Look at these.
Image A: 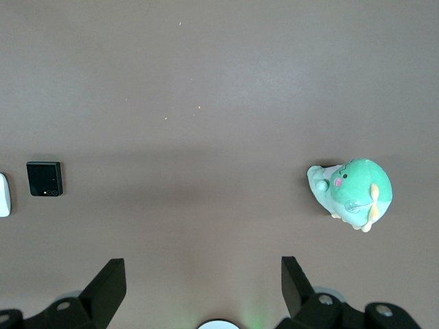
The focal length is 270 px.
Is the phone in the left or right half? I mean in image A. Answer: left
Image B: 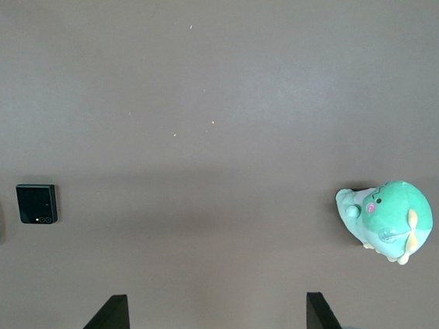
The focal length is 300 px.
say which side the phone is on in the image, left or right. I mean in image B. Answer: left
